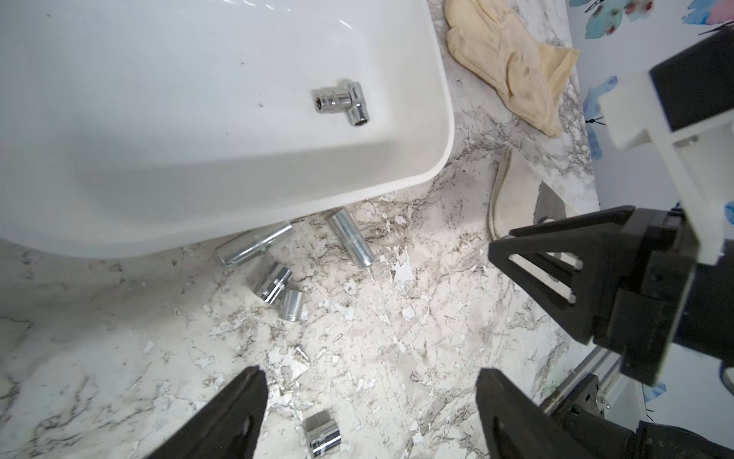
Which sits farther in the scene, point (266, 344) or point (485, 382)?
point (266, 344)

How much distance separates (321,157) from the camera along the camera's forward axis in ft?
0.683

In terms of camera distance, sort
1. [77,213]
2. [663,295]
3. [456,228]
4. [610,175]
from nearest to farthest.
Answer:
[663,295]
[77,213]
[456,228]
[610,175]

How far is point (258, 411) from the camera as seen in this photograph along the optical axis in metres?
0.094

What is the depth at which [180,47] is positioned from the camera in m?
0.163

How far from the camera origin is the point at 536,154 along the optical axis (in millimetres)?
389

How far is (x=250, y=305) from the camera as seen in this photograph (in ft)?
0.581

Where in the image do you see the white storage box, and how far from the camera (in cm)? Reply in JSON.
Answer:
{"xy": [239, 191], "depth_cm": 17.5}

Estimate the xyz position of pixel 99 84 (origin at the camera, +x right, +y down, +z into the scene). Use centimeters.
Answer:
(-15.1, -7.8, 14.3)

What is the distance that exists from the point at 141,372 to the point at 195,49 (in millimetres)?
188

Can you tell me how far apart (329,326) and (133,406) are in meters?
0.119

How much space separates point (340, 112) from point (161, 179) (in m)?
0.136

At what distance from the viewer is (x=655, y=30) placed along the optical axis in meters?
0.439

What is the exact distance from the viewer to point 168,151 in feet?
0.515

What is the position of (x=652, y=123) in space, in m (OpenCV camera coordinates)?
(0.124, -0.046, 0.113)

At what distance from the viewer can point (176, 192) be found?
158 mm

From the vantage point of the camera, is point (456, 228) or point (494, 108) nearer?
point (456, 228)
